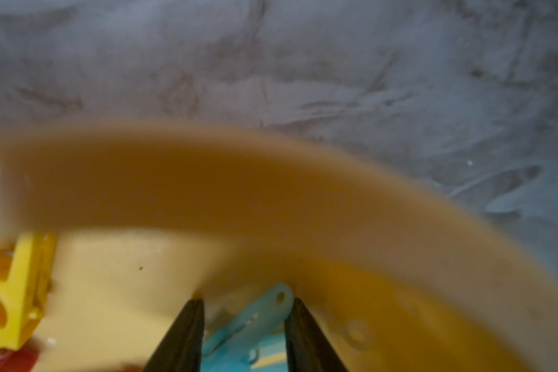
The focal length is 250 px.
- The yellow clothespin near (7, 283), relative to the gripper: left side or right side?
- left
